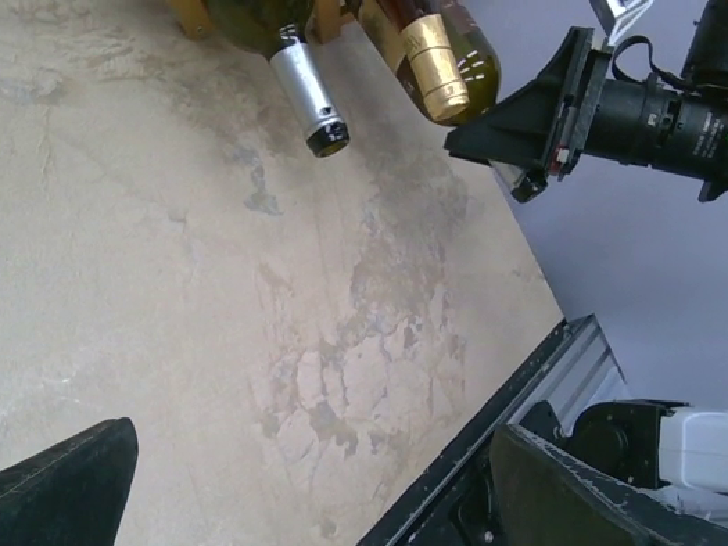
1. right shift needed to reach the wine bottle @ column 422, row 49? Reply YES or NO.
YES.
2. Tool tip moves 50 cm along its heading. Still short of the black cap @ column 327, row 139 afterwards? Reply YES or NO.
NO.
